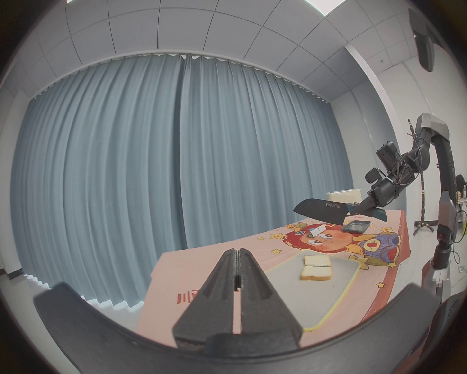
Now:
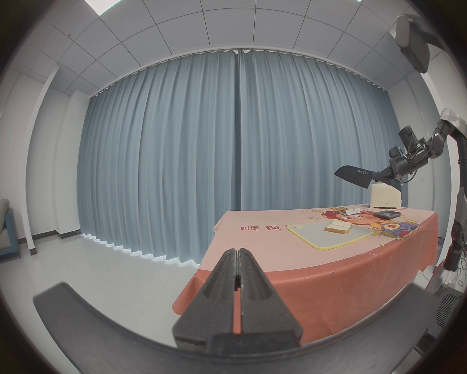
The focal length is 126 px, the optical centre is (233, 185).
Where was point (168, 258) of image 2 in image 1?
[114, 303]
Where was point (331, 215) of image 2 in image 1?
[296, 240]
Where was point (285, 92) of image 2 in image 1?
[231, 102]
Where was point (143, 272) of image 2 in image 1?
out of view
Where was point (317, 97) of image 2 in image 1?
[263, 108]
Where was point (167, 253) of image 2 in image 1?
[112, 297]
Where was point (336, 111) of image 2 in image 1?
[283, 122]
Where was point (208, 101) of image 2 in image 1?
[143, 109]
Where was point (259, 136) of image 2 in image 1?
[201, 150]
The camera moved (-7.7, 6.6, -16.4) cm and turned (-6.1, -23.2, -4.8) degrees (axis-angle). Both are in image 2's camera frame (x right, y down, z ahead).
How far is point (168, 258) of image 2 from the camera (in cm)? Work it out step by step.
In image 1: (114, 303)
Lens distortion: too large to triangulate
Estimated depth ≈ 129.8 cm
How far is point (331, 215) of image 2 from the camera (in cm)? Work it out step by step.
In image 1: (296, 240)
Lens distortion: too large to triangulate
Estimated depth ≈ 52.2 cm
